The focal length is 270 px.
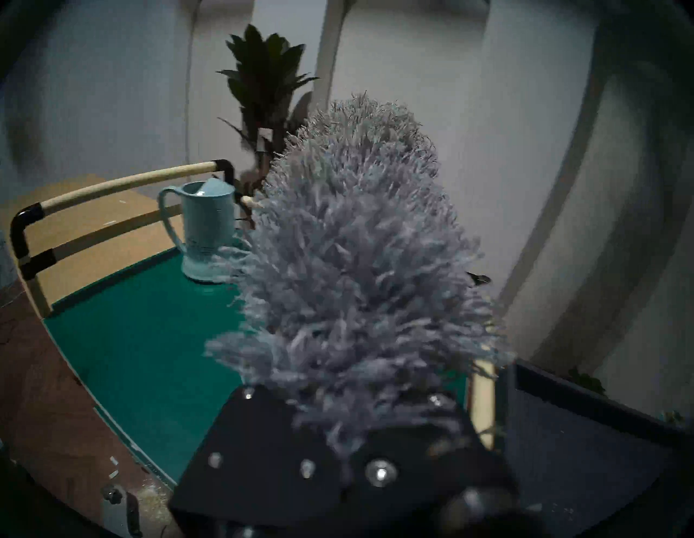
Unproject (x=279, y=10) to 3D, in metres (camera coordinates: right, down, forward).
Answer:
(-0.353, -1.436, 1.215)

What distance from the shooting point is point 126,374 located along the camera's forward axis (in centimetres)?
36.7

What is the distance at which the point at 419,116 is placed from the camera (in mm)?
1364

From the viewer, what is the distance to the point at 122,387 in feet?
1.14

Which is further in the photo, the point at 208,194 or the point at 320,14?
the point at 320,14

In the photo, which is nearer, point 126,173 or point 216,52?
point 216,52

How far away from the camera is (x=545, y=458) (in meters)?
0.31

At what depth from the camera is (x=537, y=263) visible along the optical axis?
1.42m

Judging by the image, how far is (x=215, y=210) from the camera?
531 mm

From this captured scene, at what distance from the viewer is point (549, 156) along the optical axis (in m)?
1.04

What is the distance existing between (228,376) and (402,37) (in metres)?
1.71

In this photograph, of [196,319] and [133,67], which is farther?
[133,67]

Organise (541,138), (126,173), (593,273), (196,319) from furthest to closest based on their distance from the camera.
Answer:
(126,173)
(593,273)
(541,138)
(196,319)

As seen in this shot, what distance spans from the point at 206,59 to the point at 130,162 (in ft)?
3.74

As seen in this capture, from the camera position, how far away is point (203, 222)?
0.53 meters

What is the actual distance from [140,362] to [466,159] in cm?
141.2

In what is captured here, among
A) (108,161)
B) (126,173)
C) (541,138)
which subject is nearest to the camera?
(541,138)

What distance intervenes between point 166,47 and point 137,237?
191.2 cm

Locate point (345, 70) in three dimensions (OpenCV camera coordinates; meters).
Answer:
(0.013, -1.153, 1.418)

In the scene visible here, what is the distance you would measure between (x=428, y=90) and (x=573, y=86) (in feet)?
2.31

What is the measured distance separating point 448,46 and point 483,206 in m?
0.85

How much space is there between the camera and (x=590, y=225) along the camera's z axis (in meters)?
1.22

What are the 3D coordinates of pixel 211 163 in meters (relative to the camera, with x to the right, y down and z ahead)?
(-0.365, -0.292, 0.696)
